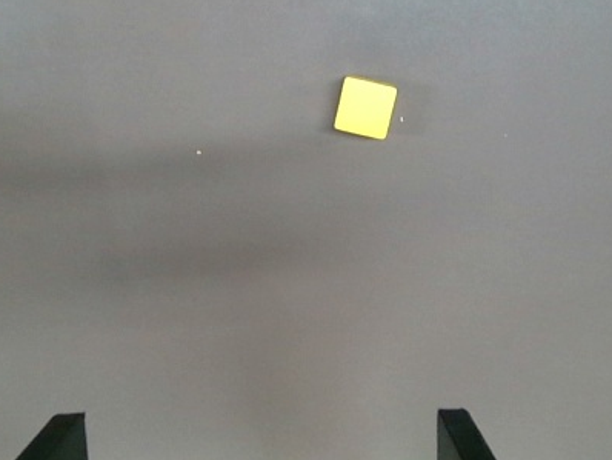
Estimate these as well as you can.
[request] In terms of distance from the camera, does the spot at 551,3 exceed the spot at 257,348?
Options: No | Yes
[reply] No
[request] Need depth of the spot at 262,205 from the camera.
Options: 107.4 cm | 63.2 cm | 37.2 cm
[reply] 63.2 cm
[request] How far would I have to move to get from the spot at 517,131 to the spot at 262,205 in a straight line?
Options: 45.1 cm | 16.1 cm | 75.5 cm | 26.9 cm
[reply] 26.9 cm
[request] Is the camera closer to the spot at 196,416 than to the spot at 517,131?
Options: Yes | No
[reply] No
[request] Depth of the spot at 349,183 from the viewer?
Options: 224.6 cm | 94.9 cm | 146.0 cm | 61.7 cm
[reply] 61.7 cm
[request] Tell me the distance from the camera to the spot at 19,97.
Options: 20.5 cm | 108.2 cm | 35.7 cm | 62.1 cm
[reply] 62.1 cm
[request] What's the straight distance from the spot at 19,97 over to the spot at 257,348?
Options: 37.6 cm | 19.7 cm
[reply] 37.6 cm
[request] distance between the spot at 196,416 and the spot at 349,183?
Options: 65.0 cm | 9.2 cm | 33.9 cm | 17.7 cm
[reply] 33.9 cm
